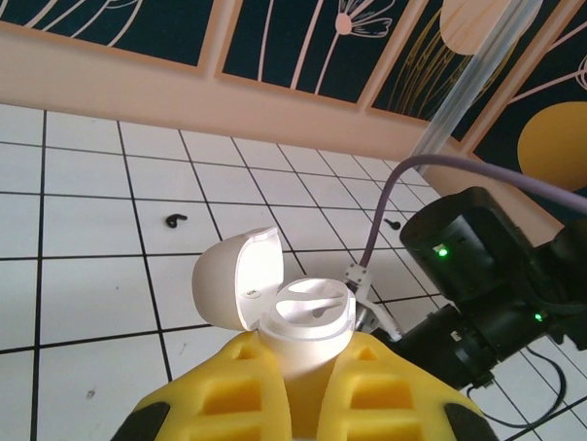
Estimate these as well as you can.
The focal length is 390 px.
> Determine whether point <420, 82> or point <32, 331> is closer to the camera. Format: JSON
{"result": "point <32, 331>"}
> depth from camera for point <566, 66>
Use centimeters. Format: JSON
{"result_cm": 75.0}
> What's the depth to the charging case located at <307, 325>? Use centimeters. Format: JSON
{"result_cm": 8.4}
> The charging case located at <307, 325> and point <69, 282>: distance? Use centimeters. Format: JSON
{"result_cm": 36.2}
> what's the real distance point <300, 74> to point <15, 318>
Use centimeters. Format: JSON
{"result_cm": 58.4}
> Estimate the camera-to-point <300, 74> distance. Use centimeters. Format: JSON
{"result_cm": 71.3}
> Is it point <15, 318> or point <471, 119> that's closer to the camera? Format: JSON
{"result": "point <15, 318>"}
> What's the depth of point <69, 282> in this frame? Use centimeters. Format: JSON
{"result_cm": 36.9}
